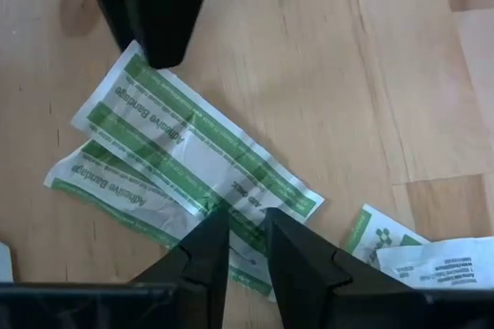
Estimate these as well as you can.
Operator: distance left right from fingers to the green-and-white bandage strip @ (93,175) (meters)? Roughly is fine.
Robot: 0.05 meters to the left.
